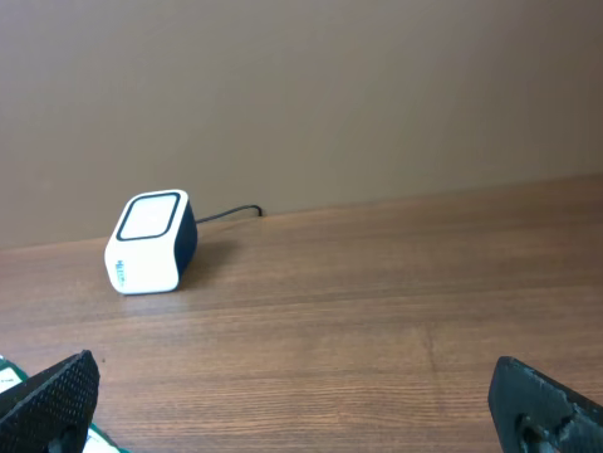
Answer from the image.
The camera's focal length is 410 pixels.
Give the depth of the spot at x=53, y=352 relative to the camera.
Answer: approximately 415mm
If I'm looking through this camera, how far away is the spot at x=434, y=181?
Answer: approximately 609mm
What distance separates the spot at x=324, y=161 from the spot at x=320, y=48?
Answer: approximately 155mm
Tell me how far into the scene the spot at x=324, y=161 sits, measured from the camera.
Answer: approximately 604mm
